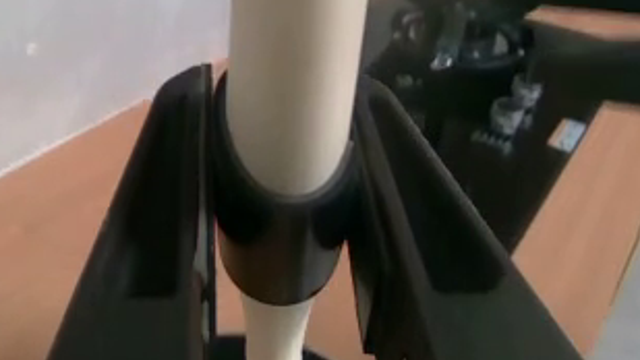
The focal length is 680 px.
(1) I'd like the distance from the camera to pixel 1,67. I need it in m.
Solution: 0.696 m
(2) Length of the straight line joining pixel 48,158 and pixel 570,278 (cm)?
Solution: 57.2 cm
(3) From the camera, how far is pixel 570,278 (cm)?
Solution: 70.2 cm
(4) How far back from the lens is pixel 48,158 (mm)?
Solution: 758 mm
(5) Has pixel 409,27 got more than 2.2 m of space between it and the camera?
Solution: no
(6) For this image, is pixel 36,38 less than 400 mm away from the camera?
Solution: no
